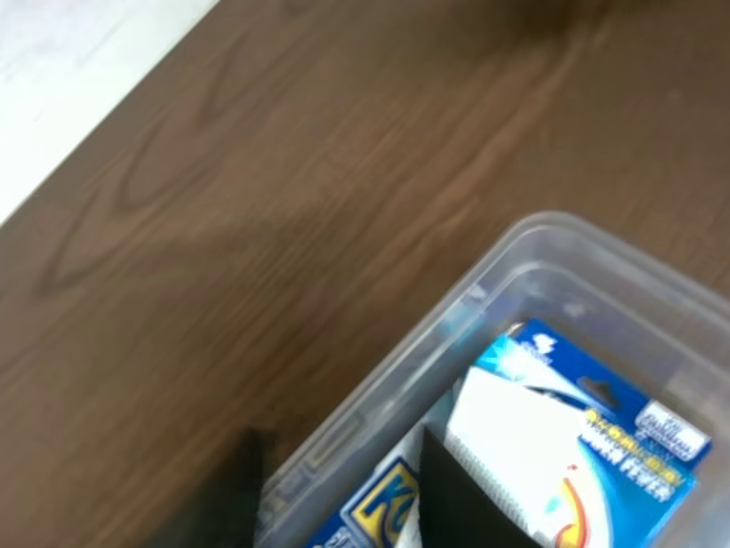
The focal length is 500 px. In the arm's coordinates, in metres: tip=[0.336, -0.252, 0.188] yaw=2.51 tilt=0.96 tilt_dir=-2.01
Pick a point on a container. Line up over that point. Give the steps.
Container: pixel (561, 274)
Where the gripper would land: (423, 500)
Gap right in the image ≈ 0.084 m
Gap up in the image ≈ 0.105 m
Image right, in the arm's axes = (cos(yaw), sin(yaw)) = (cos(2.51), sin(2.51)) = (-0.807, 0.590)
Image up, in the arm's axes = (-sin(yaw), cos(yaw)) = (-0.590, -0.807)
Move = gap right * image right + gap up * image up = 0.084 * (-0.807, 0.590) + 0.105 * (-0.590, -0.807) = (-0.130, -0.035) m
New position = tip + move = (0.336, -0.252) + (-0.130, -0.035) = (0.206, -0.287) m
Length of the move = sqrt((-0.130)^2 + (-0.035)^2) = 0.135 m
Lined up before moving (within 0.02 m)? 0.135 >= 0.02, so no
